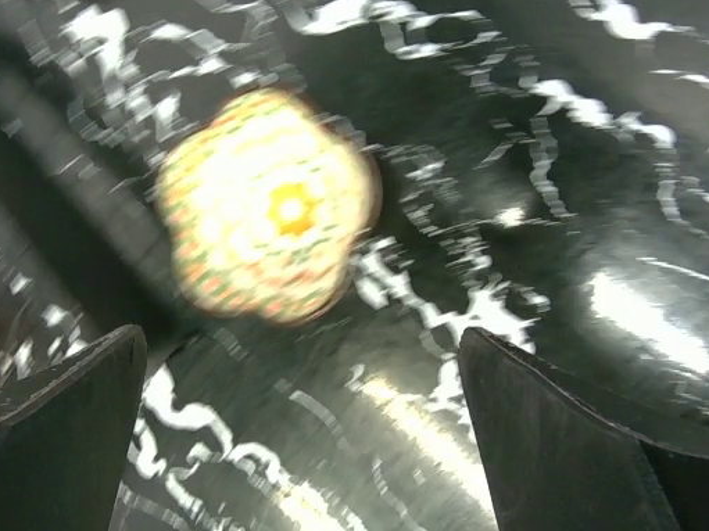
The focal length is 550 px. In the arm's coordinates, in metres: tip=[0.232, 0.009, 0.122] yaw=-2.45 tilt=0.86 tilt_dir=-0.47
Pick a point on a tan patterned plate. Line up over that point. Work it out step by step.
Tan patterned plate: pixel (267, 196)
Where the gripper would land: (406, 290)
Offset right in the picture ≈ -0.066 m
Offset up in the picture ≈ 0.043 m
Picture right, in the arm's axes = (cos(yaw), sin(yaw)) = (cos(-2.45), sin(-2.45)) = (-0.770, -0.638)
Picture up, in the arm's axes = (-sin(yaw), cos(yaw)) = (0.638, -0.770)
Move = offset right × picture right + offset up × picture up = -0.066 × (-0.770, -0.638) + 0.043 × (0.638, -0.770) = (0.078, 0.009) m
Goal = tip + move = (0.232, 0.009) + (0.078, 0.009) = (0.310, 0.018) m
Distance to move = √(0.078² + 0.009²) = 0.079 m
Lined up to begin with (within 0.02 m)? 0.079 ≥ 0.02, so no
